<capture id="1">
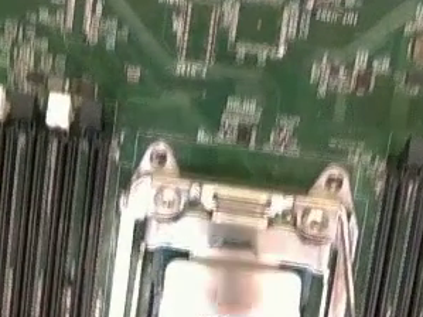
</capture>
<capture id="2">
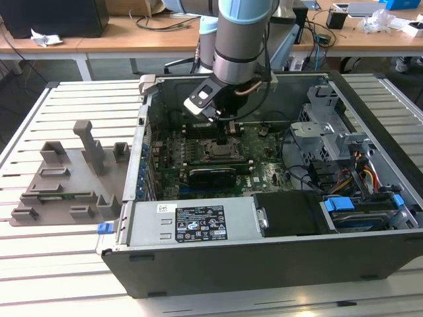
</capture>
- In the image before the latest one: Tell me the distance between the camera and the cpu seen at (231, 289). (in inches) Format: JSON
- {"value_in": 7.1}
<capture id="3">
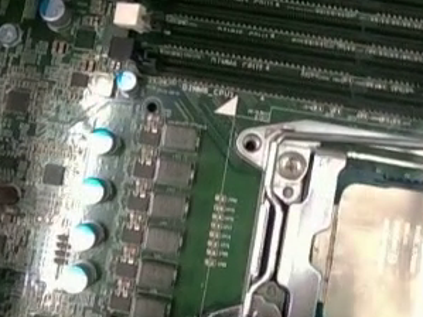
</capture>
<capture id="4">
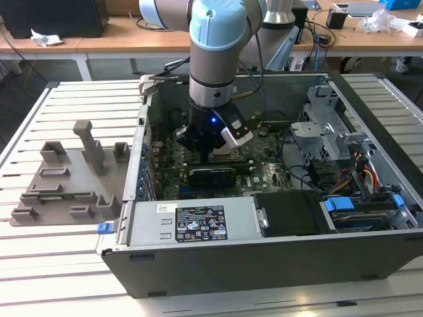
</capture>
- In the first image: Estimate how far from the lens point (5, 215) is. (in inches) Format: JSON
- {"value_in": 7.3}
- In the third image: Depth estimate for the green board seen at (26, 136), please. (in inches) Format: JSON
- {"value_in": 7.0}
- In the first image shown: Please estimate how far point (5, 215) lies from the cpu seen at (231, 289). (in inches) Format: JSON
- {"value_in": 3.1}
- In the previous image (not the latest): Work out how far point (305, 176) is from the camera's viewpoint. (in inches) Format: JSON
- {"value_in": 6.7}
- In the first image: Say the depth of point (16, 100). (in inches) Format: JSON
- {"value_in": 6.5}
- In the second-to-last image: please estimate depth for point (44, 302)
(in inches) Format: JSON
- {"value_in": 6.9}
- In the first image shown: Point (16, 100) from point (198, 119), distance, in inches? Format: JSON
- {"value_in": 2.2}
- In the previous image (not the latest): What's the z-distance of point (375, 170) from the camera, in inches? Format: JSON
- {"value_in": 6.7}
